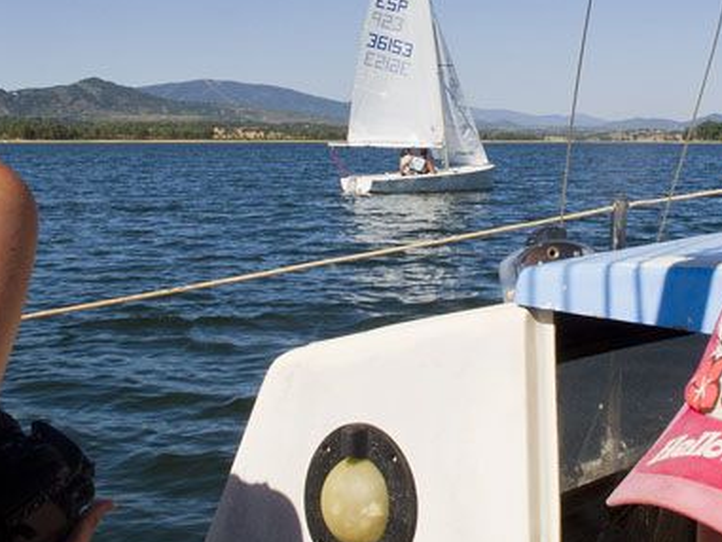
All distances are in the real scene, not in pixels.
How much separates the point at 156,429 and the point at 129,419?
32 cm

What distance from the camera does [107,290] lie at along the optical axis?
13.9m

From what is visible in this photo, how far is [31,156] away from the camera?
81310 mm

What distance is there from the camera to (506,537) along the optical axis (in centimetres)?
152

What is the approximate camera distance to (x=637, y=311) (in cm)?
133

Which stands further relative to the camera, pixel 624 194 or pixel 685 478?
pixel 624 194

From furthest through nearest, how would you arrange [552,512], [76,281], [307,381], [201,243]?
[201,243], [76,281], [307,381], [552,512]

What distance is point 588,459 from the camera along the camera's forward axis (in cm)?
215

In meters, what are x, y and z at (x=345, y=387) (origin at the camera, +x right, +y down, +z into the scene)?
(-0.02, 0.19, 1.79)

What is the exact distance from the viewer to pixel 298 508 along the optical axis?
188 cm

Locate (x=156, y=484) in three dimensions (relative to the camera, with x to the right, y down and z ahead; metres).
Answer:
(-1.06, 1.11, 5.90)

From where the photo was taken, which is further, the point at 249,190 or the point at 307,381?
the point at 249,190

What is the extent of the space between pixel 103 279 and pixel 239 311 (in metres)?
4.17

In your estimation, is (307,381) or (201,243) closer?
(307,381)

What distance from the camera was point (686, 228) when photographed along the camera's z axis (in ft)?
42.9

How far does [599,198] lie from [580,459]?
18.3 metres

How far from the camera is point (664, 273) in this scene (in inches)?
51.2

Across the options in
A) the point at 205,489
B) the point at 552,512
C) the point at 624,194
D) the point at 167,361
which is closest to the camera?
the point at 552,512

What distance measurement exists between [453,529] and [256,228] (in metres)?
22.3

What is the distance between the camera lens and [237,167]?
64.0 metres

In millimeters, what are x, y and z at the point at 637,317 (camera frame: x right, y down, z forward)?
(347, 59, 1326)

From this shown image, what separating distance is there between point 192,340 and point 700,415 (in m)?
9.15

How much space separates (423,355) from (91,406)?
6342 mm
